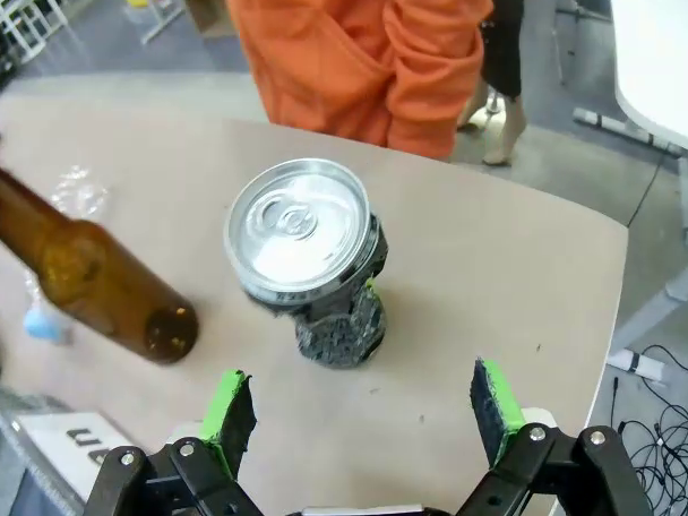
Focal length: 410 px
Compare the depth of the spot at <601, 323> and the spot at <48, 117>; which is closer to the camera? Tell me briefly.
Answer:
The spot at <601, 323>, it seems.
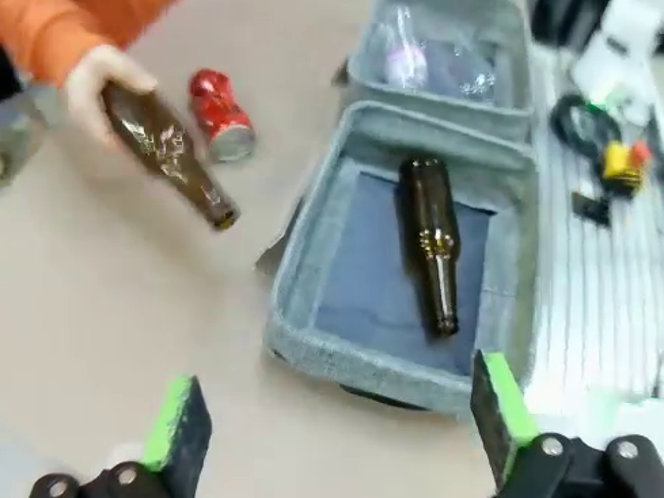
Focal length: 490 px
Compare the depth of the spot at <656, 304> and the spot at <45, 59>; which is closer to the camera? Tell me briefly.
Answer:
The spot at <45, 59>, it seems.
